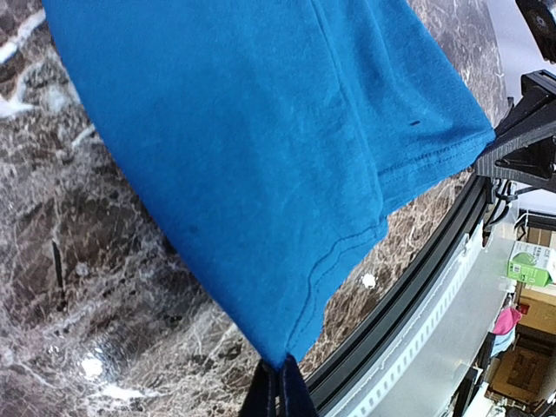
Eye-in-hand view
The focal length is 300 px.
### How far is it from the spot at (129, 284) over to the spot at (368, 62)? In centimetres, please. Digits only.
16.3

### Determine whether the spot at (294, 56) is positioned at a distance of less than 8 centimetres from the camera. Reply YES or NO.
NO

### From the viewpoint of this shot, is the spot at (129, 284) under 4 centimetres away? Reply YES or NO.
NO

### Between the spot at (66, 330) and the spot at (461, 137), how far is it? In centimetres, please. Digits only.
23.2

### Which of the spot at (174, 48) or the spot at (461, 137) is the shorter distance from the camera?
spot at (174, 48)

